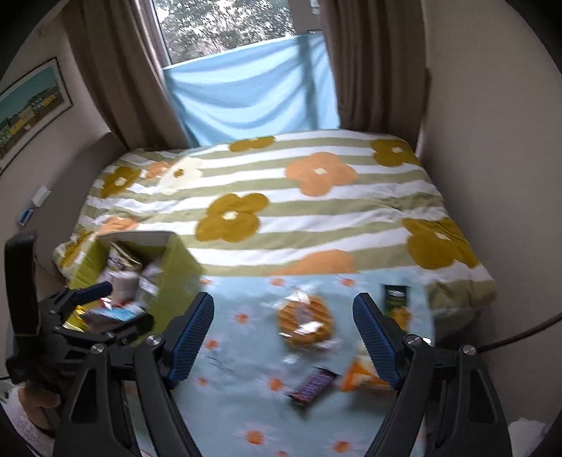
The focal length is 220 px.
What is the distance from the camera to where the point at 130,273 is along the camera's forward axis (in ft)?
1.185

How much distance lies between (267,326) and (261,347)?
3.7 cm

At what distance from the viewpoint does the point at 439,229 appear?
540 millimetres

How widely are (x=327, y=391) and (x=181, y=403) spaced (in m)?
0.248

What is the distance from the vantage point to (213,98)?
1.147 meters

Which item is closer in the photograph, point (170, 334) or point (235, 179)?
point (170, 334)

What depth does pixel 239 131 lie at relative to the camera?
4.337ft

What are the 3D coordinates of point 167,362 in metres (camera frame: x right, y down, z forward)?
(-0.049, 0.053, 0.072)

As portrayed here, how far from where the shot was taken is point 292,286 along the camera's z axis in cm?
38.6

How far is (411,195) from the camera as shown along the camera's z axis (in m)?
0.672

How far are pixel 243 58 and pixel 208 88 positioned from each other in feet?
1.013

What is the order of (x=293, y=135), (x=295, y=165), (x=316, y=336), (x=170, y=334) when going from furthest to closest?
(x=293, y=135) → (x=295, y=165) → (x=316, y=336) → (x=170, y=334)

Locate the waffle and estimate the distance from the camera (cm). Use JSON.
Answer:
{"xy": [305, 325], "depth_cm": 30.5}

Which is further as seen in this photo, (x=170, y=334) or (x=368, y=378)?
(x=368, y=378)

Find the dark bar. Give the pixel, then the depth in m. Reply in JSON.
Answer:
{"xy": [311, 386], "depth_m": 0.253}

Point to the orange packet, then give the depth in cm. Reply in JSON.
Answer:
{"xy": [358, 378], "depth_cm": 22.9}

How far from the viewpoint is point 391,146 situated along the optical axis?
2.877 ft

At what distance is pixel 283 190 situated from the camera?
0.810 m

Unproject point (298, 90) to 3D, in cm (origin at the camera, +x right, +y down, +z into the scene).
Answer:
(10.3, -91.1, 109.2)

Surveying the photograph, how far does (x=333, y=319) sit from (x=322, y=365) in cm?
7.9

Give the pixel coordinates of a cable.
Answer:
[521, 335]
